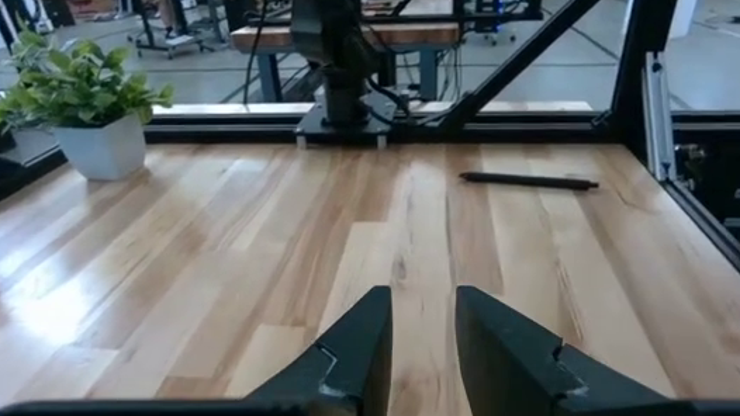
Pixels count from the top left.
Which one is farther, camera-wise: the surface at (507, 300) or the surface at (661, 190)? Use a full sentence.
Between the surface at (661, 190) and the surface at (507, 300), the one that lies farther from the camera is the surface at (661, 190).
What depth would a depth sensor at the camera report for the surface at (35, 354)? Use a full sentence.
The estimated depth of the surface at (35, 354) from the camera is 318 mm.
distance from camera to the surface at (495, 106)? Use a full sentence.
The surface at (495, 106) lies at roughly 676 mm from the camera.
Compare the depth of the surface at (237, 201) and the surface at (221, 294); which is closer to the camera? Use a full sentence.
Between the surface at (237, 201) and the surface at (221, 294), the one more in the foreground is the surface at (221, 294).
